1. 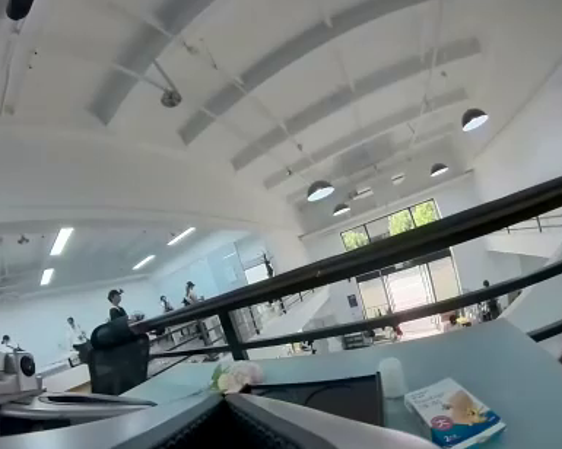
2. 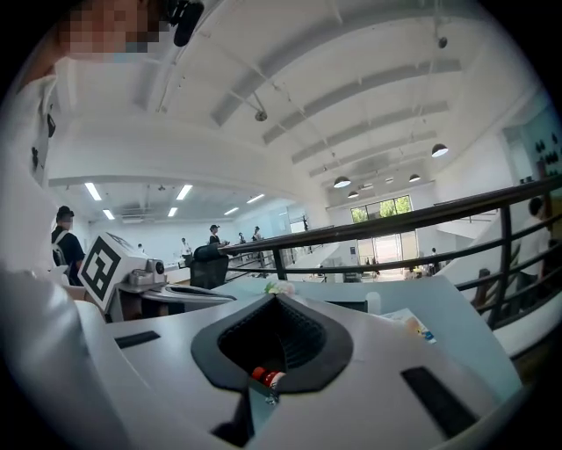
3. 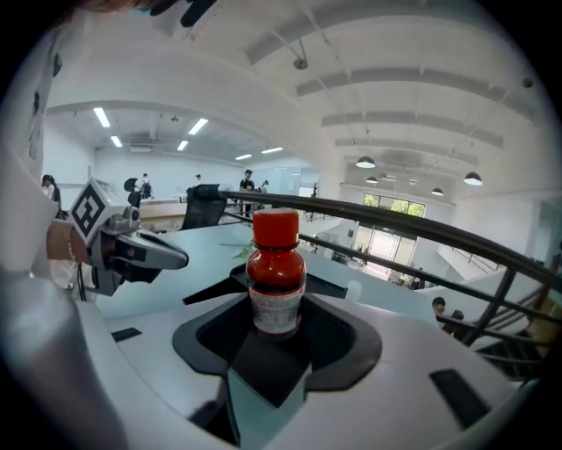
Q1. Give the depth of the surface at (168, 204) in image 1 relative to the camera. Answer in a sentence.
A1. The surface at (168, 204) in image 1 is at a depth of 2.92 metres.

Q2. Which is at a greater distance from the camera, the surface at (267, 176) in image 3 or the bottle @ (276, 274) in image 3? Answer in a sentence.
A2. Between the surface at (267, 176) in image 3 and the bottle @ (276, 274) in image 3, the greater distance from the camera belongs to the surface at (267, 176) in image 3.

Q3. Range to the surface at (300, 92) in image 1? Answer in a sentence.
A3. Looking through the camera, the surface at (300, 92) in image 1 is about 3.87 metres away.

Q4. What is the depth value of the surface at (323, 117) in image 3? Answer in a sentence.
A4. The surface at (323, 117) in image 3 sits 3.50 metres from the camera.

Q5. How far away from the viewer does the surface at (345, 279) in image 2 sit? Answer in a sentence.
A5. The surface at (345, 279) in image 2 is at a depth of 6.26 metres.

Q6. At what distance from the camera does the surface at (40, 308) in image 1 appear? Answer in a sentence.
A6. The distance from the camera to the surface at (40, 308) in image 1 comes out to 3.33 metres.

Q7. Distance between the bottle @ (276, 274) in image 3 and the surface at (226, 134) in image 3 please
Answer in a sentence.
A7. Measured point to point, the bottle @ (276, 274) in image 3 and the surface at (226, 134) in image 3 are 6.03 metres apart.

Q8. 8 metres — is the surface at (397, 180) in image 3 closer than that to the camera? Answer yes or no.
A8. yes

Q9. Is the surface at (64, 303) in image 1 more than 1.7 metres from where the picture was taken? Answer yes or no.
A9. yes

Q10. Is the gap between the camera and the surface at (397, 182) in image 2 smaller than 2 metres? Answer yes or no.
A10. no

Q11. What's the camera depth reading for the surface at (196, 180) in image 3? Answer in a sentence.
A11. The surface at (196, 180) in image 3 is at a depth of 5.73 metres.

